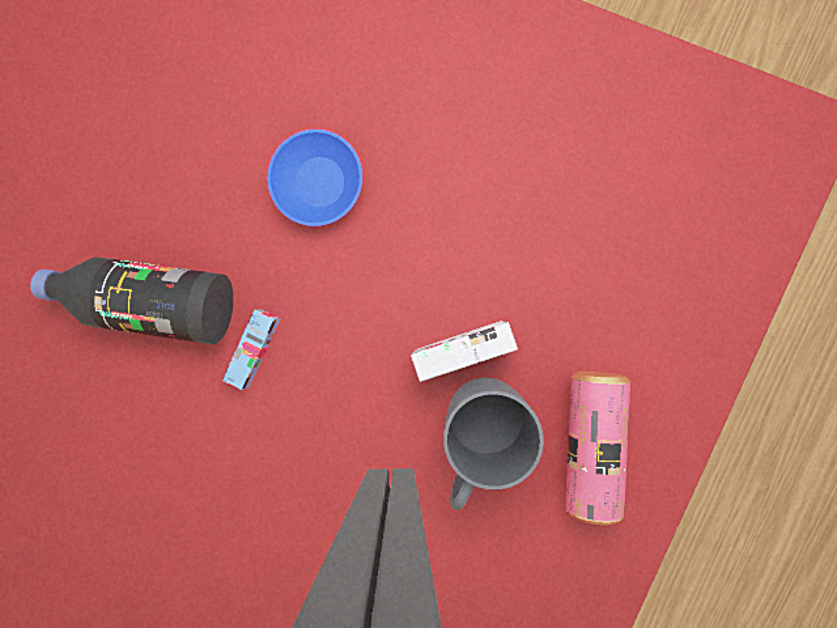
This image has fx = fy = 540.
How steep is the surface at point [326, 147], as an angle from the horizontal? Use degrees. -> 41
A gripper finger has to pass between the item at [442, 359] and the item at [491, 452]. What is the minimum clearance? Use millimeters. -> 20
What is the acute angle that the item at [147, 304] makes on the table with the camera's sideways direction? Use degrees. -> 8
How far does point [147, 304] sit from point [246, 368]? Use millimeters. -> 109
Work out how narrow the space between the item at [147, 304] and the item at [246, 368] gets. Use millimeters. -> 18
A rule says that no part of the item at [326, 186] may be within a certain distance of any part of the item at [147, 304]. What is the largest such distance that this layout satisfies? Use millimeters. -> 82
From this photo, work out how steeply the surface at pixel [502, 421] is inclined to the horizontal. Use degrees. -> 0
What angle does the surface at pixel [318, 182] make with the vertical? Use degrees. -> 90
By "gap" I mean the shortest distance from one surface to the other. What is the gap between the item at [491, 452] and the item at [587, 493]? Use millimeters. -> 38
